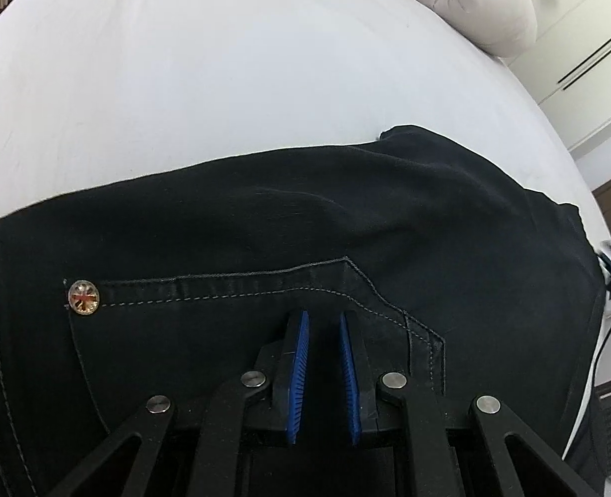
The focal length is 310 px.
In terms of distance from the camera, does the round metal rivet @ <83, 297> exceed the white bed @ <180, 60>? No
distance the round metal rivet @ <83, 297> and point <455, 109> The distance is about 452 mm.
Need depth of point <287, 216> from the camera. 125 mm.
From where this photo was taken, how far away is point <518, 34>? That's 739 mm.
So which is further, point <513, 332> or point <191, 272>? That's point <513, 332>.
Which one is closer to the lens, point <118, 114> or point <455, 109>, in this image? Point <118, 114> is closer to the camera.
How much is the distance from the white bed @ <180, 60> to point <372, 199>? 166 mm
